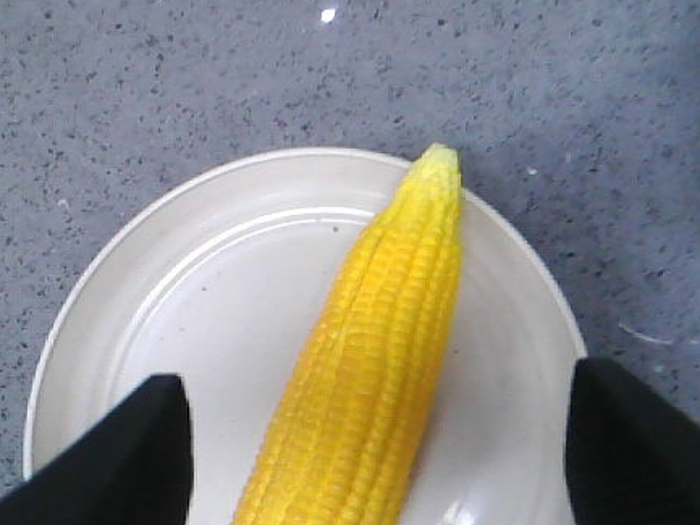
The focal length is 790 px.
Q1. How distant is the white plate at x=207, y=291 from the gripper fingertips?
A1. 0.188 meters

